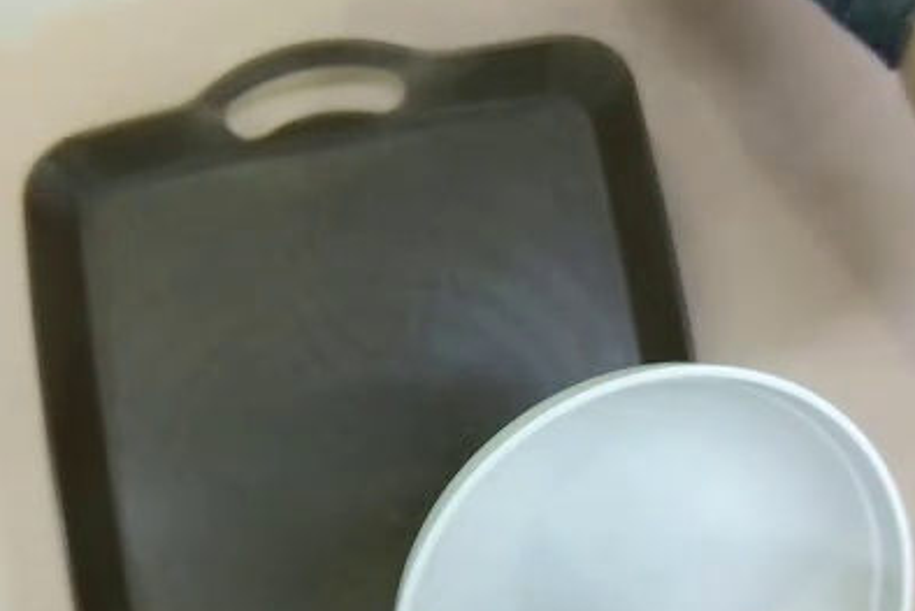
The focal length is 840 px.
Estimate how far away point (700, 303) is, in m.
0.363
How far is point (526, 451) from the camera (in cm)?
15.2
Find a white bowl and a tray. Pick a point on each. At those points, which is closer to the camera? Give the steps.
White bowl: at (663, 572), depth ≈ 15.9 cm
Tray: at (291, 319), depth ≈ 37.8 cm
Comparison: 15.9 < 37.8
Closer to the camera: white bowl
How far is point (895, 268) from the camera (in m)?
0.353
